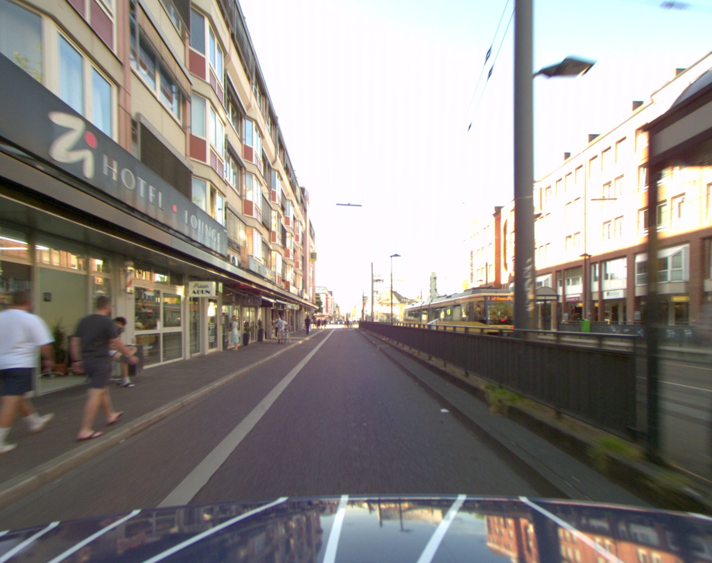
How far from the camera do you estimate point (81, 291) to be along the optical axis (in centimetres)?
710

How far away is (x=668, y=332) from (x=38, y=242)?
885 cm

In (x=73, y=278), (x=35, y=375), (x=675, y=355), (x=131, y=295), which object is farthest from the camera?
(x=131, y=295)

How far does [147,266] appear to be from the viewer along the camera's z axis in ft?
30.5

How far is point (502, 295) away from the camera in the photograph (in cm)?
2122

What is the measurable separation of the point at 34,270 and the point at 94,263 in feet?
8.70

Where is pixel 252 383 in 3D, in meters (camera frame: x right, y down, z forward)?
(-2.76, 2.67, 8.80)

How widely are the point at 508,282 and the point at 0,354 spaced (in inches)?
2085

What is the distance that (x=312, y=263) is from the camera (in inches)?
2104

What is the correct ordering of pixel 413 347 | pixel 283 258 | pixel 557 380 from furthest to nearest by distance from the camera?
pixel 283 258
pixel 413 347
pixel 557 380

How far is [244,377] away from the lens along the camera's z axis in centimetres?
976

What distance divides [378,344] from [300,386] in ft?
35.5

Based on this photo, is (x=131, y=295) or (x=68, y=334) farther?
(x=131, y=295)

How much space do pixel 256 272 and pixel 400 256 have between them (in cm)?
735

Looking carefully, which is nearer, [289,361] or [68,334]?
[68,334]

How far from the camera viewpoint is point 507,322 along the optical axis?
20510mm

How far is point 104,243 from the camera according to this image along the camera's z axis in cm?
658

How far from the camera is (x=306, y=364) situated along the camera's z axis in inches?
484

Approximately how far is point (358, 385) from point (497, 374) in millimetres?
3852

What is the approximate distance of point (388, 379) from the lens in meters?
9.01

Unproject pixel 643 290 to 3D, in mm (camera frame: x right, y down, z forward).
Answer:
(20783, 780, 25912)

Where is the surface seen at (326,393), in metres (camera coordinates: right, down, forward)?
(-0.66, 2.49, 7.42)

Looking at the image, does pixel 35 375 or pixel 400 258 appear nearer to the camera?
pixel 35 375
